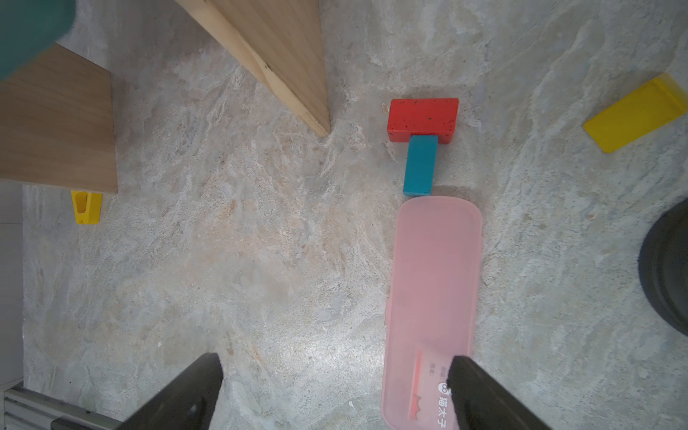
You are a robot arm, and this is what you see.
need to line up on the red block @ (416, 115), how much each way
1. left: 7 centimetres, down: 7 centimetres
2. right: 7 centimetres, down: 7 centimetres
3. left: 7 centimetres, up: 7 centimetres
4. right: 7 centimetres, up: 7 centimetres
4.
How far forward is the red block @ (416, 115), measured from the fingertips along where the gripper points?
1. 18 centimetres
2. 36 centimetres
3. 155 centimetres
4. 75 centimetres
1.
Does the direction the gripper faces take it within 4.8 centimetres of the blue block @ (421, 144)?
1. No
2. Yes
1.
